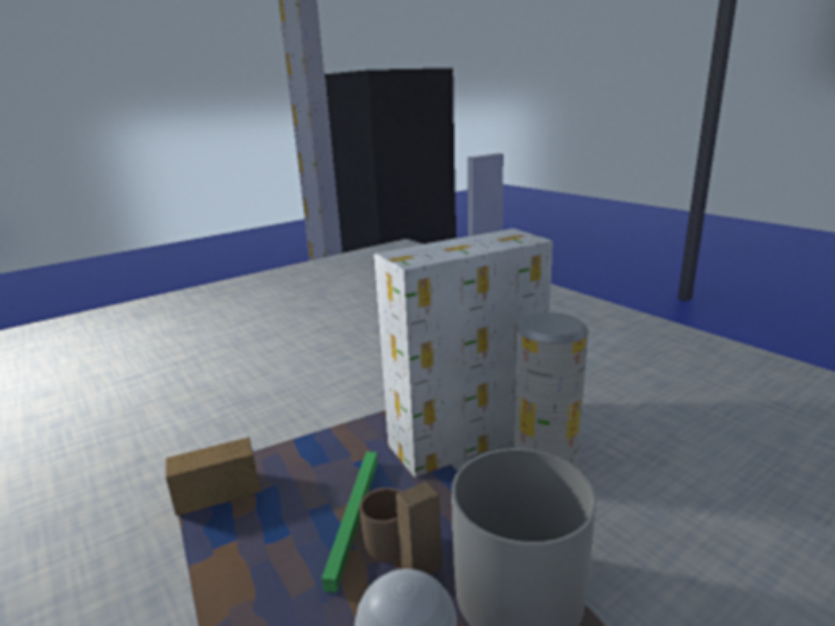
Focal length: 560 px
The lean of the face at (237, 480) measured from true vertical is 0 deg.
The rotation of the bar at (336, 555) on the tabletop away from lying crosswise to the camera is 83 deg.
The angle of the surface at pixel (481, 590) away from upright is 1 deg.
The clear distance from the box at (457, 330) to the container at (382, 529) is 59 millimetres.
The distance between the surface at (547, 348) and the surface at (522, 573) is 162 millimetres.
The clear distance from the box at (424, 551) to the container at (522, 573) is 12 millimetres.
